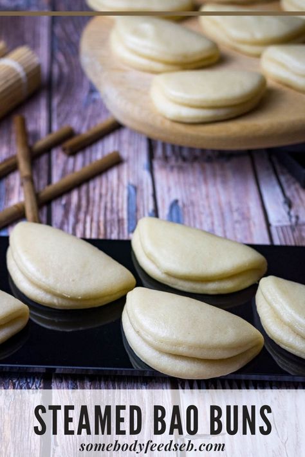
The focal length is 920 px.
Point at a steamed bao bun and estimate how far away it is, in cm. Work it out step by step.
Location: (186, 335)
Opposite edges: (122, 317), (256, 354)
Size in the image = √((256 - 122)² + (354 - 317)²) = 139 px
Real size ≈ 9.0 cm
Depth = focal length × real size / size in the image = 920 × 9.0 / 139 = 59.6 cm
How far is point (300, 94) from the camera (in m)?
0.773
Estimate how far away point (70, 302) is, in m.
0.629
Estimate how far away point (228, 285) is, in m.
0.646
